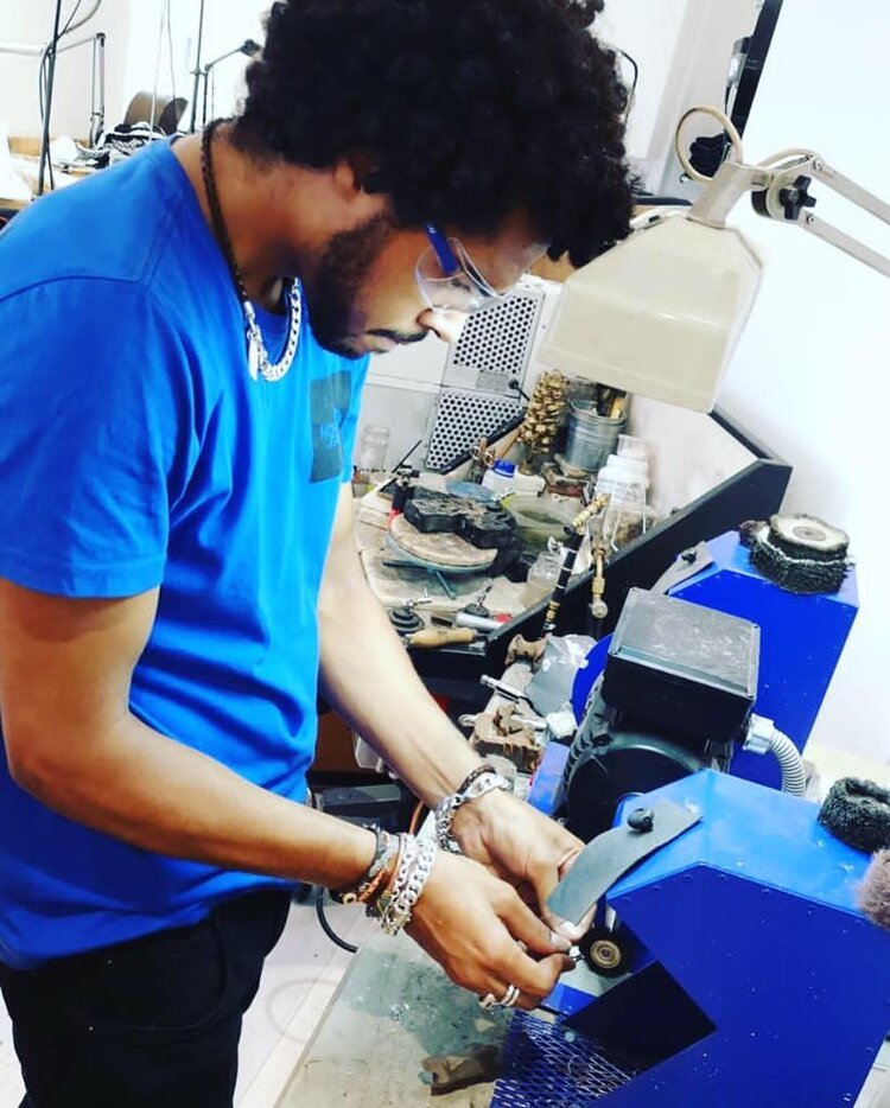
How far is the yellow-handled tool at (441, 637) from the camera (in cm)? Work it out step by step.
Edges: (407, 638), (475, 638)
Real size parallel to the image plane: about 13.4 cm
Size in the image = 475 - 407 = 68 px
Focal length: about 910 px
Distance = focal length * real size / size in the image = 910 * 13.4 / 68 = 179.3 cm
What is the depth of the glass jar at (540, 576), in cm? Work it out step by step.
Edges: (546, 550), (530, 609)
Real size parallel to the image plane: about 13.7 cm
Size in the image = sqrt((546 - 530)^2 + (609 - 550)^2) = 61 px
Distance = focal length * real size / size in the image = 910 * 13.7 / 61 = 204.4 cm
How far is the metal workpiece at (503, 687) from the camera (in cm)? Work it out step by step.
Edges: (479, 680), (527, 699)
Real size parallel to the image plane: about 8.9 cm
Size in the image = sqrt((527 - 479)^2 + (699 - 680)^2) = 52 px
Distance = focal length * real size / size in the image = 910 * 8.9 / 52 = 155.8 cm
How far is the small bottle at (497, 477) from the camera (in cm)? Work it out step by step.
Edges: (499, 460), (499, 498)
Real size parallel to the image plane: about 10.2 cm
Size in the image = 498 - 460 = 38 px
Distance = focal length * real size / size in the image = 910 * 10.2 / 38 = 244.3 cm
